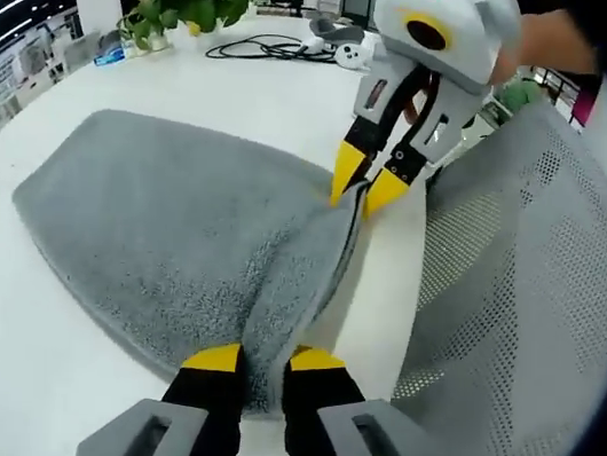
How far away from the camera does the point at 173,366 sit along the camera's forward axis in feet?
0.331

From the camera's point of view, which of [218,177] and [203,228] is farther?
[218,177]

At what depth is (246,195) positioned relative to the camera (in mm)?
174

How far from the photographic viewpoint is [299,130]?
0.826 feet

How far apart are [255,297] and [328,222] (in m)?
0.068

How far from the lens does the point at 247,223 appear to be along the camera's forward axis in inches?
6.27

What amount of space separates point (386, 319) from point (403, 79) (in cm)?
16.8

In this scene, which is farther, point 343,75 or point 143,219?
point 343,75

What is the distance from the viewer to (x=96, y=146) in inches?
7.17

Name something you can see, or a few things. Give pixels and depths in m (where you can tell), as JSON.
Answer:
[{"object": "towel", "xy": [179, 243], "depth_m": 0.142}, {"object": "white handheld controller", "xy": [355, 53], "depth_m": 0.408}, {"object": "looped black cable", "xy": [263, 48]}, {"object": "white round-edged table", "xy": [17, 335]}]

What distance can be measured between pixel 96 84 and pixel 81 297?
23.22 inches

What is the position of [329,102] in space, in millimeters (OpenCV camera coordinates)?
(40, -174, 306)

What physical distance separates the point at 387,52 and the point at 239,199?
0.534ft

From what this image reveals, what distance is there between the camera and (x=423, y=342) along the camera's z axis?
13.5cm

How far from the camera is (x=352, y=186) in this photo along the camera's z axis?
177 millimetres

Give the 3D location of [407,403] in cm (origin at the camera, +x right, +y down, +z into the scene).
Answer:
(6.8, 10.6, 11.1)

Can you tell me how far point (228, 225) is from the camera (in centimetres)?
15.7

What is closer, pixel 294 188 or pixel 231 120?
pixel 294 188
